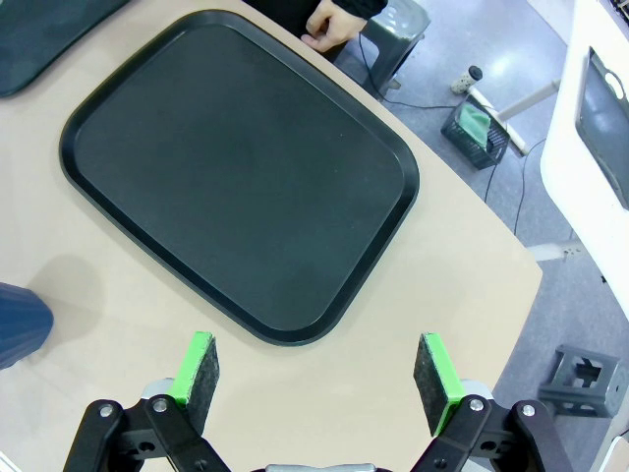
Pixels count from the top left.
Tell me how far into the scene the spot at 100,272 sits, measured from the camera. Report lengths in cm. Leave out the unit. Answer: 29.4
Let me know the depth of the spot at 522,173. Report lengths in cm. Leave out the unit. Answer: 162.2
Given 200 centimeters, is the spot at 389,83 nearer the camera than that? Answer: Yes.
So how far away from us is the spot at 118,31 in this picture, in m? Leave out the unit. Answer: 0.324
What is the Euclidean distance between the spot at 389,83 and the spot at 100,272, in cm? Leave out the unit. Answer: 142.8
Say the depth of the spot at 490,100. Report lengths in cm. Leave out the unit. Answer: 162.5
